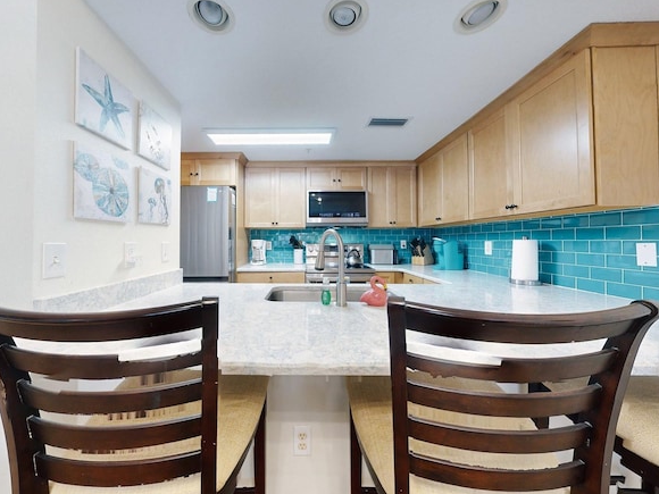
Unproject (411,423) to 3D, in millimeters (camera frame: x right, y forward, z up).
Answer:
(159, 598, -335)

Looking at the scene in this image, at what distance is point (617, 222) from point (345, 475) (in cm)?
179

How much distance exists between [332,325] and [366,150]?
8.48 ft

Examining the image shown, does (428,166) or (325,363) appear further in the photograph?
(428,166)

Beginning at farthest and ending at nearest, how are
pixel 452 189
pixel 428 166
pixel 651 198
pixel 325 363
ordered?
1. pixel 428 166
2. pixel 452 189
3. pixel 651 198
4. pixel 325 363

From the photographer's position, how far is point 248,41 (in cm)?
148

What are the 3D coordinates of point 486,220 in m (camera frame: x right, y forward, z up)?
(1.30, 2.52, 0.22)

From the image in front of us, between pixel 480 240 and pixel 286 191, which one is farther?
pixel 286 191

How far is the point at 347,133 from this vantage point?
108 inches

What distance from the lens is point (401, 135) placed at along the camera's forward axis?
2.81 meters

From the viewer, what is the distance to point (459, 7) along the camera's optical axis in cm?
124

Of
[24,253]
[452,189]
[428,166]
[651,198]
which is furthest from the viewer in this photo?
[428,166]

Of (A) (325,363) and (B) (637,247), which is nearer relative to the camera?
(A) (325,363)

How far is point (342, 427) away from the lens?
1220 mm

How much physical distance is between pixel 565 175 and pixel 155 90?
89.6 inches

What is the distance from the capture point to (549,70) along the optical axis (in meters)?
1.58

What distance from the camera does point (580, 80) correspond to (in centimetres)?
142

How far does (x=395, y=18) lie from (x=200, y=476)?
1.68 meters

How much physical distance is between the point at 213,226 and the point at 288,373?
2662 millimetres

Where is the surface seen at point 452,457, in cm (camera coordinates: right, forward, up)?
(30, 74, -50)

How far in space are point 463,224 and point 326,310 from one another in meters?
2.24

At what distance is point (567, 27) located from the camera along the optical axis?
133cm

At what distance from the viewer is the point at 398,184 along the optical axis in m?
3.78
